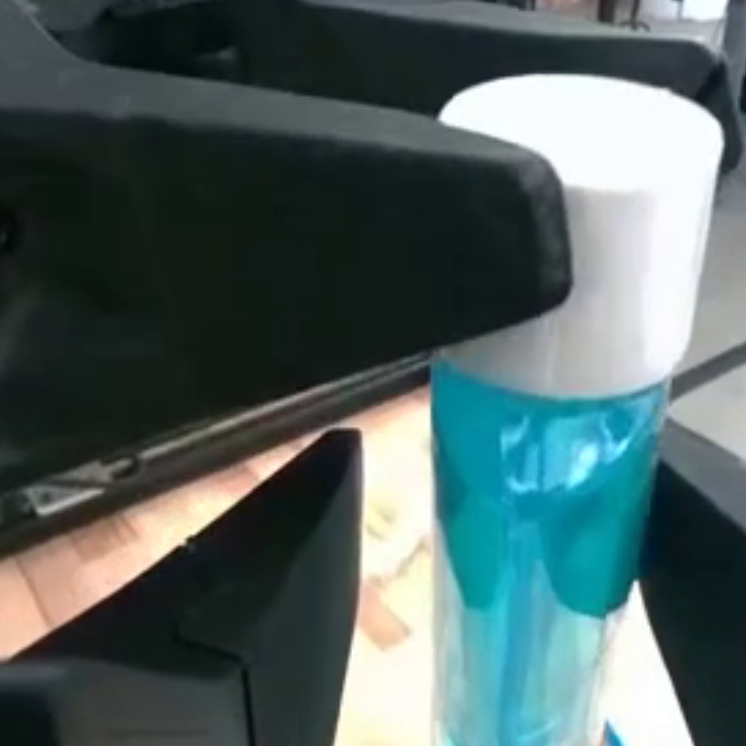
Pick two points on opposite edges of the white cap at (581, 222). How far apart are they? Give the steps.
Actual size ~ 2.6 cm
Edges: (581, 78), (581, 396)
Size in the image = 396 - 78 = 318 px
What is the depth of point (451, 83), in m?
0.096
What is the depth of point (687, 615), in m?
0.088
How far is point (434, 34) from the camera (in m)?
0.096
